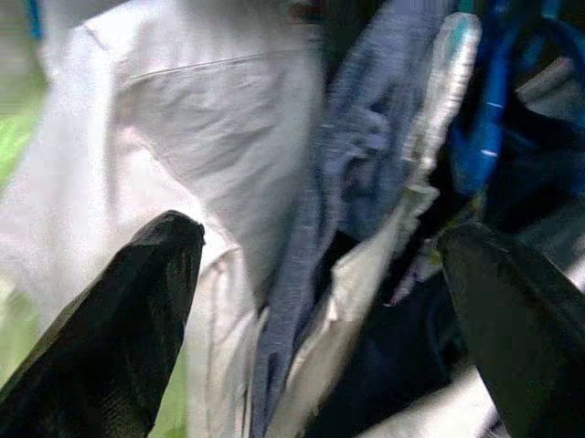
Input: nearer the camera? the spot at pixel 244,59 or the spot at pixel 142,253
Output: The spot at pixel 142,253.
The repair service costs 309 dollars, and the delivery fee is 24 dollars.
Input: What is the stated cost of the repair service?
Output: The repair service costs 309 dollars.
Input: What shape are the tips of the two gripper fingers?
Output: The tips of the gripper fingers are rounded.
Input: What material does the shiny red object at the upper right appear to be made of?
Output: It is blue, and appears plastic.
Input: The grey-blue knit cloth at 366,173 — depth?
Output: 21.0cm.
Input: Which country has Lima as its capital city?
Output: Peru
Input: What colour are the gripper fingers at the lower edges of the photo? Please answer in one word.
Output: Black
